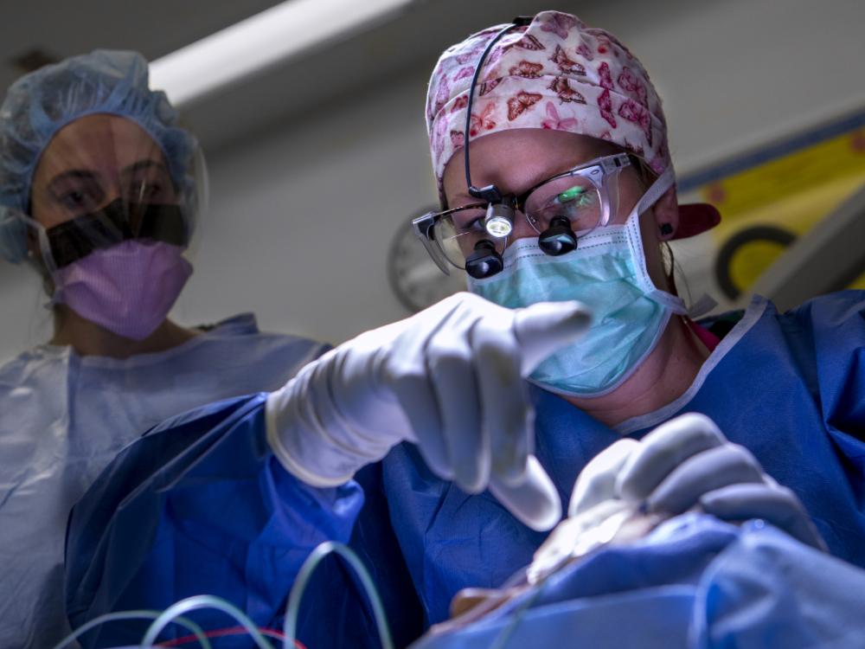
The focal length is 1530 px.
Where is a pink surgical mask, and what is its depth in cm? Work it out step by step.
Location: (124, 285)
Endpoints: (52, 299), (190, 273)
Span in pixels = √((190 - 52)² + (299 - 273)²) = 140 px
Physical span ≈ 12.9 cm
Distance = focal length × physical span / span in pixels = 1530 × 12.9 / 140 = 141.0 cm
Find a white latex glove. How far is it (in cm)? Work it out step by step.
Location: (430, 400)
Endpoints: (269, 423), (588, 324)
Span in pixels = √((588 - 269)² + (423 - 324)²) = 334 px
Physical span ≈ 19.7 cm
Distance = focal length × physical span / span in pixels = 1530 × 19.7 / 334 = 90.2 cm
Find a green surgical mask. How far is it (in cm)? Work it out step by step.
Location: (600, 291)
Endpoints: (588, 396), (595, 228)
Span in pixels = √((595 - 588)² + (396 - 228)²) = 168 px
Physical span ≈ 12.8 cm
Distance = focal length × physical span / span in pixels = 1530 × 12.8 / 168 = 116.6 cm
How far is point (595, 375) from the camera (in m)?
1.170
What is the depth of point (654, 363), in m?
1.191
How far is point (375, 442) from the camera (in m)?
0.980
